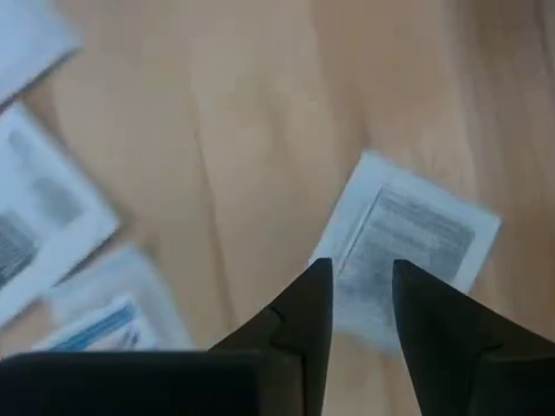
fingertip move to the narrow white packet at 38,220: 10.3 cm left; 1.1 cm up; 1.4 cm forward
